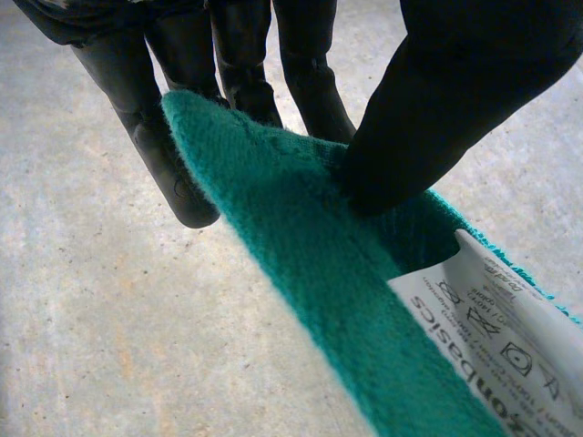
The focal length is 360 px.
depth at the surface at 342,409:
27 inches
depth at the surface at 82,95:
36 inches
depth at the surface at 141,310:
28 inches
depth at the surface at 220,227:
32 inches
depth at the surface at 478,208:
36 inches
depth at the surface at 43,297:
28 inches
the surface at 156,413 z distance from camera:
26 inches
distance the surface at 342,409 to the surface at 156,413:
14 inches
